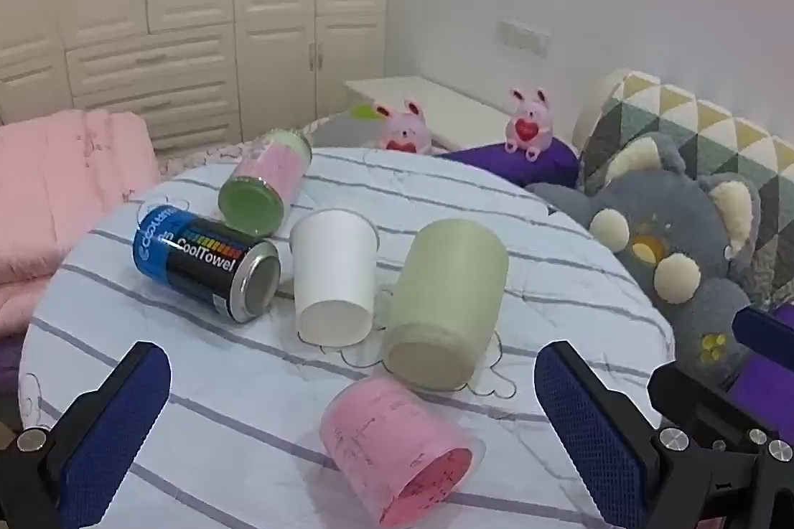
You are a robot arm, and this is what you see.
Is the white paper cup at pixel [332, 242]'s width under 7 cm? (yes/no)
yes
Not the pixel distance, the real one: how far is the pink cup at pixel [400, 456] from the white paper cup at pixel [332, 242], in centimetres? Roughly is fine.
17
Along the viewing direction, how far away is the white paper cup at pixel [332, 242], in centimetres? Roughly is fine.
32
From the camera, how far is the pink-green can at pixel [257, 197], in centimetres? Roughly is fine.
40
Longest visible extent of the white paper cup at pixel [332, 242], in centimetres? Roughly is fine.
10
